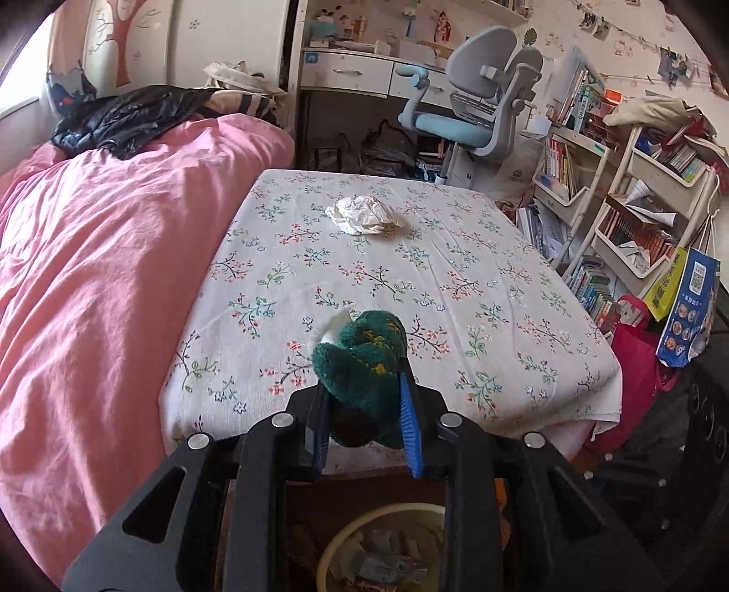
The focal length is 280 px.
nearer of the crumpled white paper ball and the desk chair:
crumpled white paper ball
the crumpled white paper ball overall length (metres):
0.10
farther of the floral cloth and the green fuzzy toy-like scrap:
floral cloth
